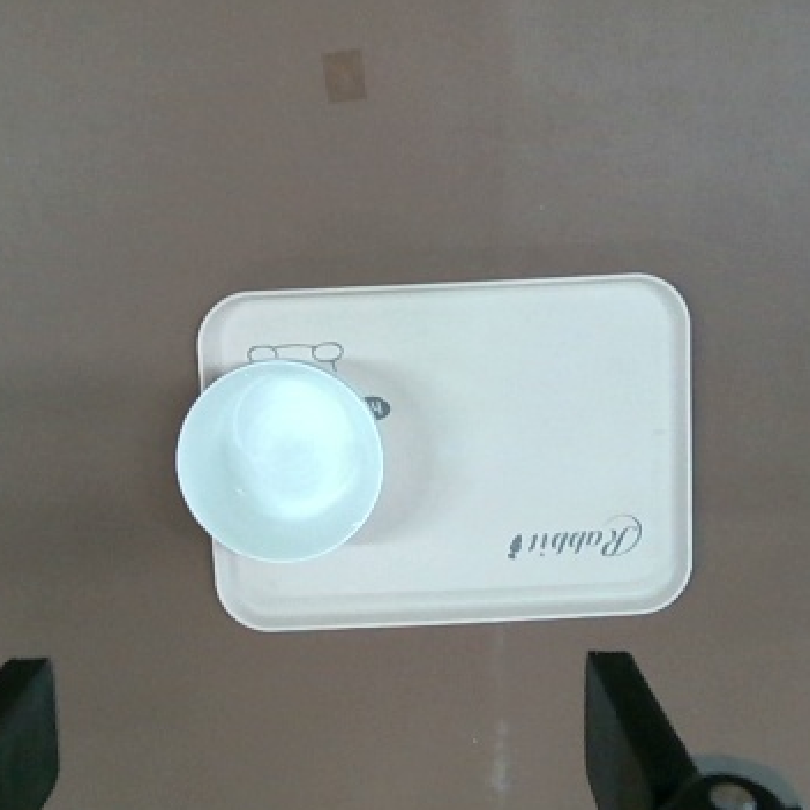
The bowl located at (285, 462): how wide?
12.0 centimeters
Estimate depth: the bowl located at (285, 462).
55.5 centimeters
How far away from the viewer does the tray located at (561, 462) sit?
56.9 centimeters
